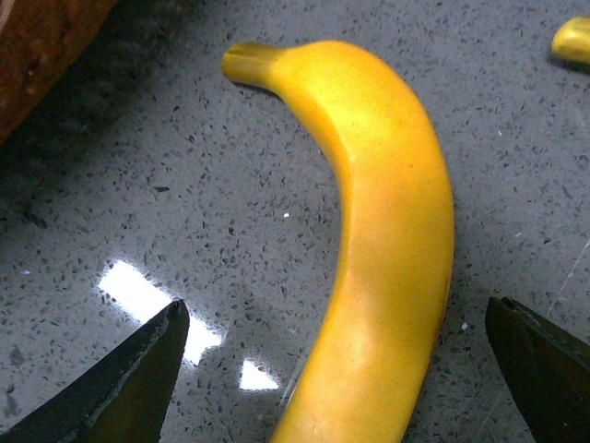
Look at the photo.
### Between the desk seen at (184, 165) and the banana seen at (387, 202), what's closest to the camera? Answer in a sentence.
The banana is the nearer one.

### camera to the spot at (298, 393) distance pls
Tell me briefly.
Close to 107 millimetres.

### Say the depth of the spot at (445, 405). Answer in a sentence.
I'd estimate 134 millimetres.

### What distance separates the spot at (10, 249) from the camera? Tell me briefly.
Around 152 millimetres.

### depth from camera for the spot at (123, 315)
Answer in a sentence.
The camera is 145 millimetres from the spot at (123, 315).

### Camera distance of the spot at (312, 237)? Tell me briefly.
151 millimetres or so.

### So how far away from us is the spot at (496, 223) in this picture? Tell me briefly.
About 149 millimetres.

